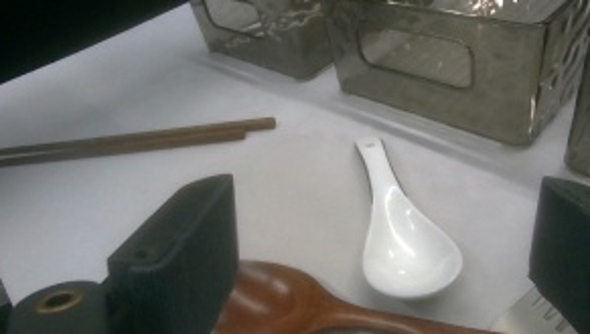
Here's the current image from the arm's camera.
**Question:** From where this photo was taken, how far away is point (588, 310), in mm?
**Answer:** Measured from the camera, point (588, 310) is 77 millimetres away.

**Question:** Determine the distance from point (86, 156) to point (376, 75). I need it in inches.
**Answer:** A string stretched from point (86, 156) to point (376, 75) would measure 8.9 inches.

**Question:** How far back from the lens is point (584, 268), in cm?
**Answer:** Along the camera's viewing axis, point (584, 268) is 7.7 centimetres out.

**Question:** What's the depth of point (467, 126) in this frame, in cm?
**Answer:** From the lens, point (467, 126) is about 25.9 centimetres away.

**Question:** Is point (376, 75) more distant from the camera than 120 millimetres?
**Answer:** Yes.

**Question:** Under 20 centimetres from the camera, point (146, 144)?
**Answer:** No.

